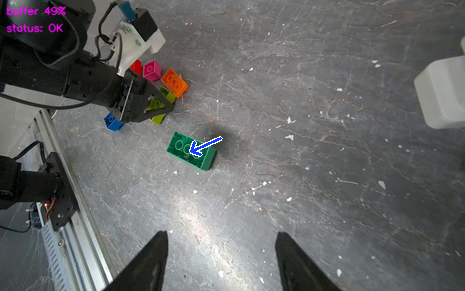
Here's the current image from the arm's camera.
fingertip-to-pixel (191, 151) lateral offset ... Left 2 inches.
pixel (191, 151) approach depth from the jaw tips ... 5 inches.
